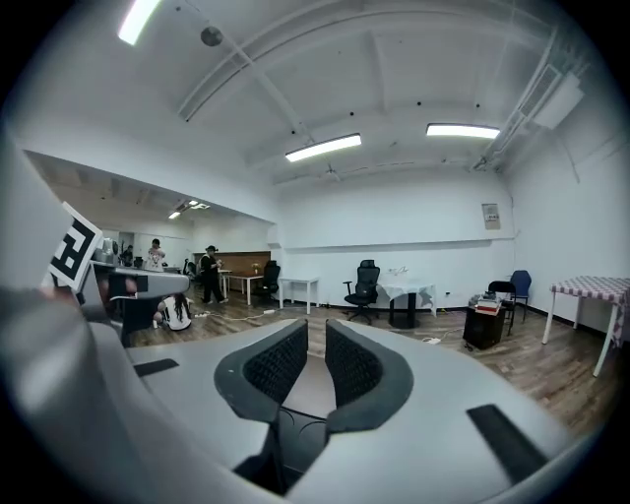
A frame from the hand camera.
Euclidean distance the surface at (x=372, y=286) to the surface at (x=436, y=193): 2.5 m
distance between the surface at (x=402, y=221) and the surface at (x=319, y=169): 2.3 m
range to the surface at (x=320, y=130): 2.4 m
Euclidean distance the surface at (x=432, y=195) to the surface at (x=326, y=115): 2.7 m
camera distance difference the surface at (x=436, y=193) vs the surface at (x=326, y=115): 0.6 m
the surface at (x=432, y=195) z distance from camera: 2.7 m
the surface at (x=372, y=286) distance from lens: 2.8 m
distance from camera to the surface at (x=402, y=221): 3.0 m
